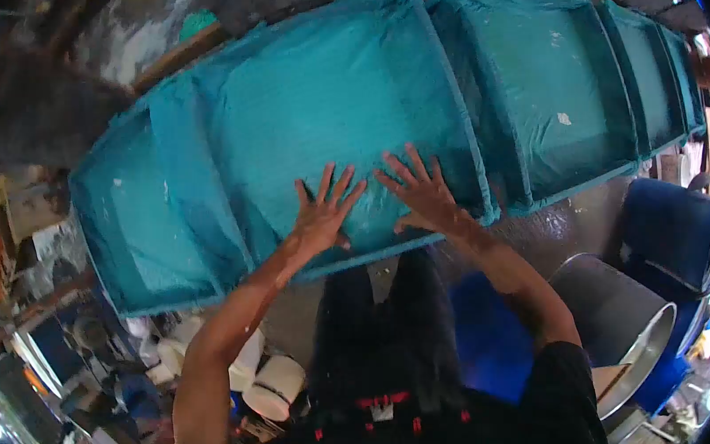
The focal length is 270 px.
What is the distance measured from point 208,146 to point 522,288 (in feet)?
2.024

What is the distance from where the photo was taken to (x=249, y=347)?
4.444ft

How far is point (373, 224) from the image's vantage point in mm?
576

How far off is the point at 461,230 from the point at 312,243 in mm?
261

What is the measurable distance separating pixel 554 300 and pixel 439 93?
440mm

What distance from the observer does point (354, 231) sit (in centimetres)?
57.6

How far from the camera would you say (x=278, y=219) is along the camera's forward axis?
575 millimetres

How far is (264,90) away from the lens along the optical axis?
0.499m

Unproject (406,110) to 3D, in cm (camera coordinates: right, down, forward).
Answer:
(10.6, -22.7, 51.4)

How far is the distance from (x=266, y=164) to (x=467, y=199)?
429 mm

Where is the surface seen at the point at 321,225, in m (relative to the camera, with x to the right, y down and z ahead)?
(-0.061, 0.007, 0.493)

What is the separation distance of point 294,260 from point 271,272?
1.99 inches

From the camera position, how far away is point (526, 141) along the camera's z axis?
0.512 meters

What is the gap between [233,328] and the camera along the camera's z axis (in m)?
0.325

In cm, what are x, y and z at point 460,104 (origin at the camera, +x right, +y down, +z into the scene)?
(20.3, -22.2, 45.3)

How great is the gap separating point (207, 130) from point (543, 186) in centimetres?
78.9

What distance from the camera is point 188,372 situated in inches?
10.67

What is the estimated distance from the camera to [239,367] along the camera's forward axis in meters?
1.225
